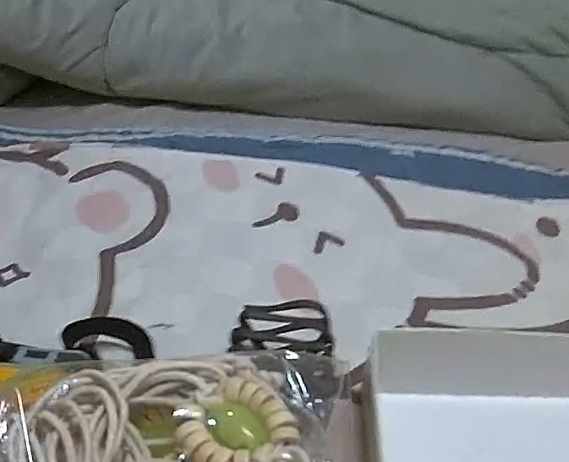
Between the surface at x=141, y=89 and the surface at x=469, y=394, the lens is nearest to the surface at x=469, y=394.
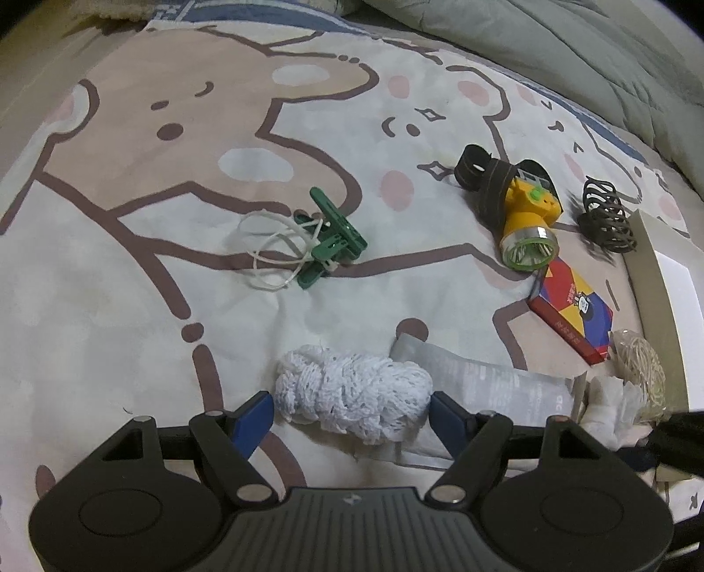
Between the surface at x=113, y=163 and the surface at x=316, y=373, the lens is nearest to the surface at x=316, y=373.
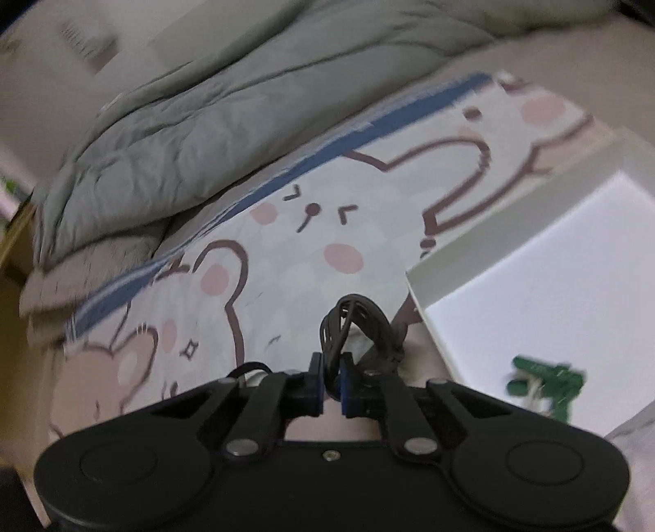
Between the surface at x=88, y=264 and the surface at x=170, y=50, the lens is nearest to the surface at x=88, y=264.
